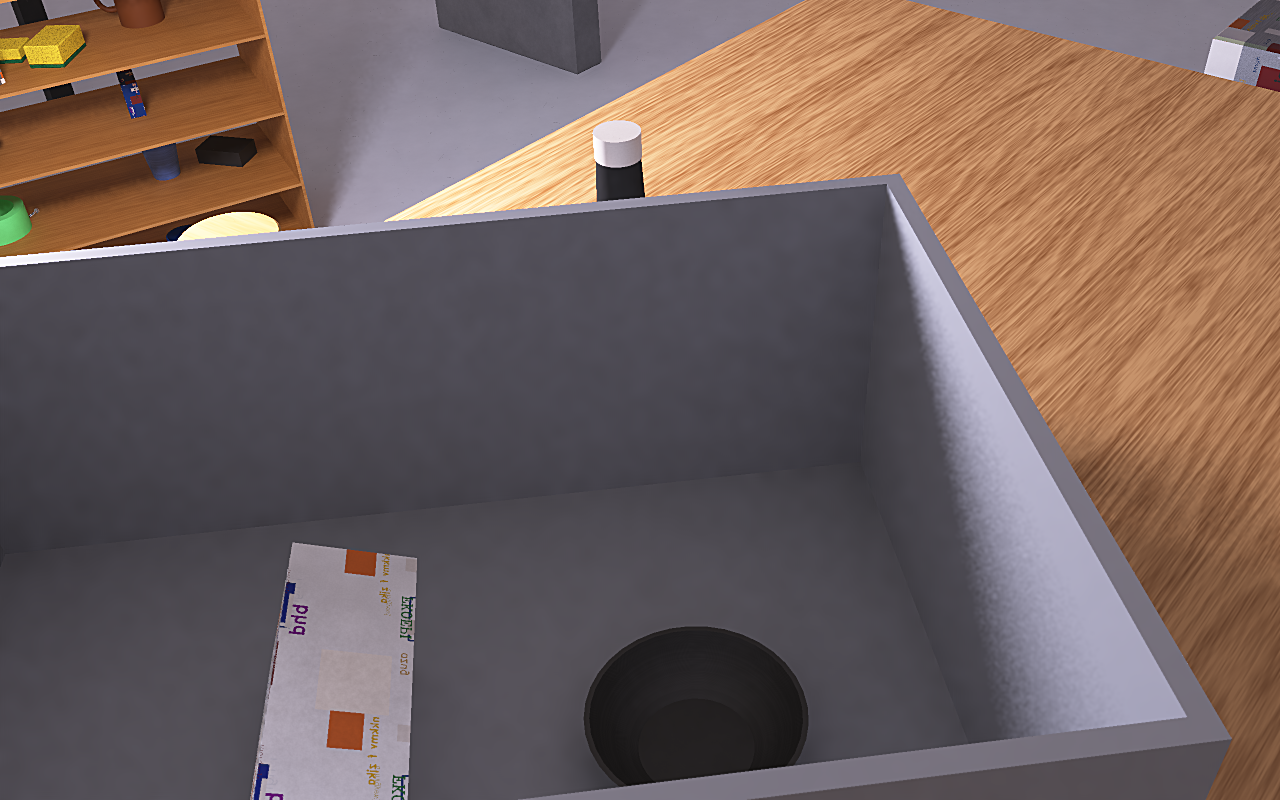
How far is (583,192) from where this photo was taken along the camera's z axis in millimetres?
1166

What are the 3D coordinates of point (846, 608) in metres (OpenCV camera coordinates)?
(0.126, 0.127, 0.744)

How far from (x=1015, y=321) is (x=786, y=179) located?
29.3 centimetres

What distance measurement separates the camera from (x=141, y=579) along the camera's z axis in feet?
2.583

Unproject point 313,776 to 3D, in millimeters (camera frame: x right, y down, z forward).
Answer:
(-146, 168, 544)

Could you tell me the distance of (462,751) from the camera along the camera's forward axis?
2.214ft

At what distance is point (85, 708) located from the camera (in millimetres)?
709

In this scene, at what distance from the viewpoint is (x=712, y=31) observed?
10.873 ft

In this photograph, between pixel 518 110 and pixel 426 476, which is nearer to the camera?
pixel 426 476

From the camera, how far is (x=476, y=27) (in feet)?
10.833

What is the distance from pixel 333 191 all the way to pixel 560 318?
6.874 ft

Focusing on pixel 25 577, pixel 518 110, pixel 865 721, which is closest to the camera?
pixel 865 721

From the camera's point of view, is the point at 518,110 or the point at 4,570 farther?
the point at 518,110

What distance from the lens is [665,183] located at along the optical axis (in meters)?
1.173

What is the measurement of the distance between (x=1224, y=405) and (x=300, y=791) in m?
0.690

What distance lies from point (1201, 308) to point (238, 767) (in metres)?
0.787

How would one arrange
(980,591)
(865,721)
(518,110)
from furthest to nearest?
(518,110) → (865,721) → (980,591)

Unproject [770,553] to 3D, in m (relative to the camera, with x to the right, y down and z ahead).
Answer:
(0.084, 0.098, 0.782)

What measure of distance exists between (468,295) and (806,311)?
209 mm

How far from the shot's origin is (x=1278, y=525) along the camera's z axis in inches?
31.00

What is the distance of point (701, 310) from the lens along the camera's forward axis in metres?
0.752

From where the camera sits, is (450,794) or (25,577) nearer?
(450,794)

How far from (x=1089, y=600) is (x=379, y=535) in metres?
0.478
